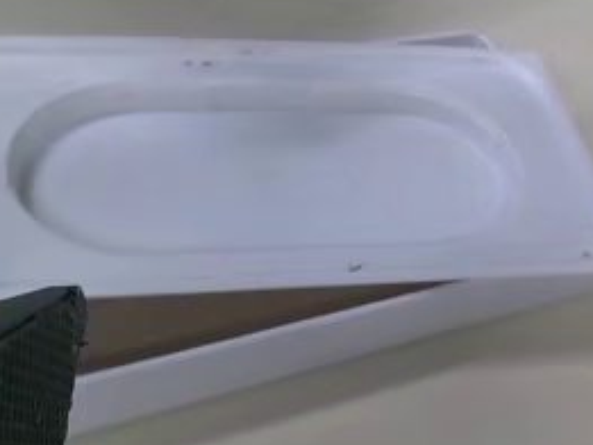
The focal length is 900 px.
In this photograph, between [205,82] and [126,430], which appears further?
[205,82]

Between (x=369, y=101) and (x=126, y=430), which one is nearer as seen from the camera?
(x=126, y=430)

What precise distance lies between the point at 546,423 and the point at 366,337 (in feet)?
0.154

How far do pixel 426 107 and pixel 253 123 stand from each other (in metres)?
0.053

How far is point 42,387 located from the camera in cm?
8.8

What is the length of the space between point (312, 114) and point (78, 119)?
0.067 meters

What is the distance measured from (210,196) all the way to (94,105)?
0.043m

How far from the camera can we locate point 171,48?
0.845 feet

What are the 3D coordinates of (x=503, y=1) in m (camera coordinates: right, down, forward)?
(0.076, -0.081, 0.330)

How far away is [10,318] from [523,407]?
15.4 cm

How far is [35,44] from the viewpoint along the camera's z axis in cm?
24.8

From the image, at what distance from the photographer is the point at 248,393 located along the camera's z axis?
0.206 meters

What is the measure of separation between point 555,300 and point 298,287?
0.072 meters

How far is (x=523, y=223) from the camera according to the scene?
0.235 meters

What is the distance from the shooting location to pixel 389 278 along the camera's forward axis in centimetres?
21.5

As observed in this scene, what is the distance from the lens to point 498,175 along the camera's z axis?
25.3cm

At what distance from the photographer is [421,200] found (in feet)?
0.798

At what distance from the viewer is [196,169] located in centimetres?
24.1

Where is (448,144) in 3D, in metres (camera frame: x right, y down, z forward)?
(0.045, -0.023, 0.263)

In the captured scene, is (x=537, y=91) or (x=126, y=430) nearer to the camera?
(x=126, y=430)

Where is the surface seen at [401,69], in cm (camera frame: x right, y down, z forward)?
(3.1, -4.6, 27.0)
